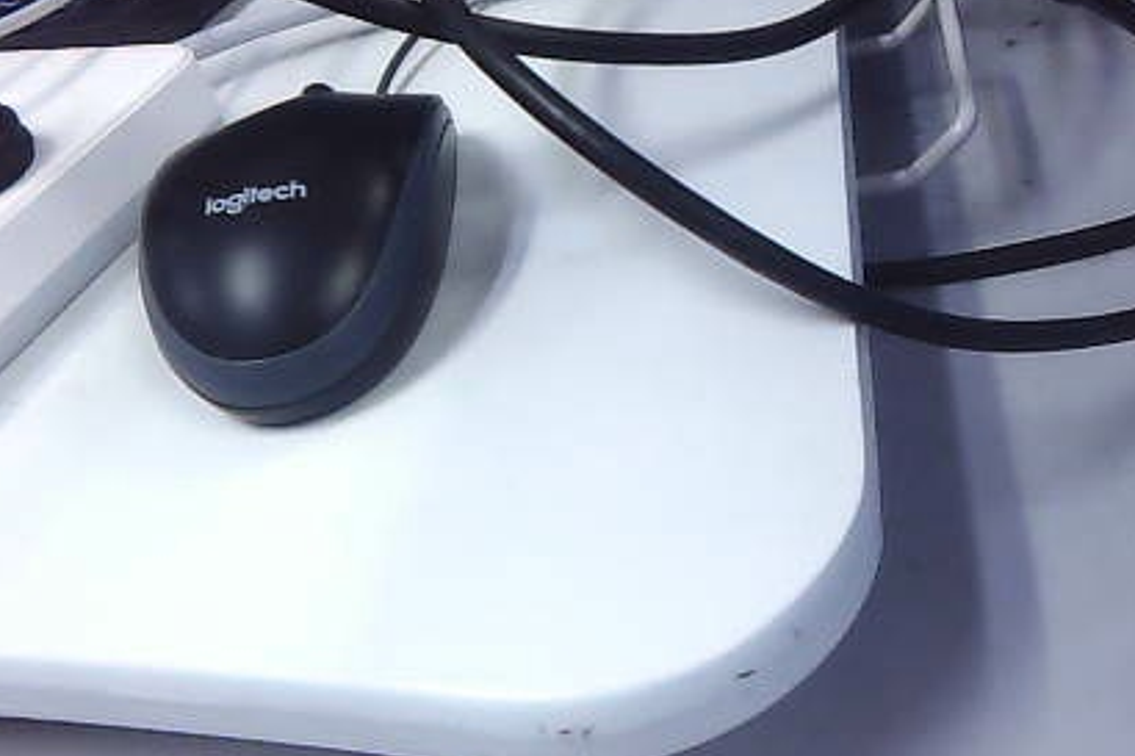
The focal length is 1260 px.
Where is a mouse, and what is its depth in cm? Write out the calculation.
Position in the image: (294, 234)
Edges: (139, 242), (442, 268)
Size in the image = √((442 - 139)² + (268 - 242)²) = 304 px
Real size ≈ 5.8 cm
Distance from the camera = focal length · real size / size in the image = 1260 · 5.8 / 304 = 24.0 cm
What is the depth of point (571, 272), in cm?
25.6
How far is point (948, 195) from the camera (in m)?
0.37
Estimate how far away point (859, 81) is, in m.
0.42
